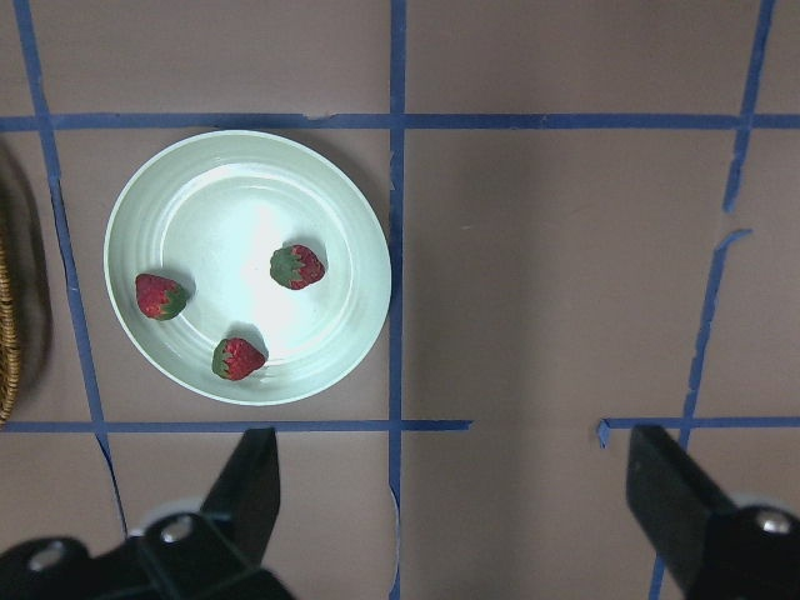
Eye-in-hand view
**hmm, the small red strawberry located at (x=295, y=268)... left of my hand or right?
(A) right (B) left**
B

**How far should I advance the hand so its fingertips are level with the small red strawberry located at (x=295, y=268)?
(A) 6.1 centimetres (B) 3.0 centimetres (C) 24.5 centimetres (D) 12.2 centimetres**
C

